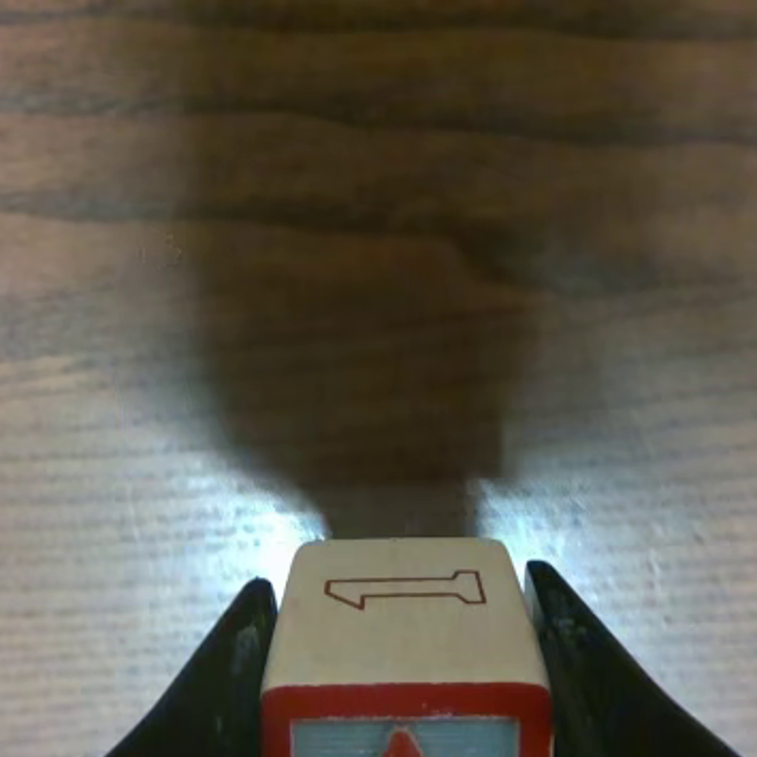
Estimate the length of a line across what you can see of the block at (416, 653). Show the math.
Physical size ≈ 3.0 cm
Edges: (269, 653), (540, 653)
Size in pixels = 540 - 269 = 271 px
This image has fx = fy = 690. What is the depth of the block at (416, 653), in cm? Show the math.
Distance = focal length * physical size / size in pixels = 690 * 3.0 / 271 = 7.6 cm
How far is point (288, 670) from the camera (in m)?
0.075
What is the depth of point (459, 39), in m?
0.093
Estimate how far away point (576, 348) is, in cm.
10.5
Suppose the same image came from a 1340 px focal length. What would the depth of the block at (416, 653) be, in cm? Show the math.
Distance = focal length * physical size / size in pixels = 1340 * 3.0 / 271 = 14.8 cm
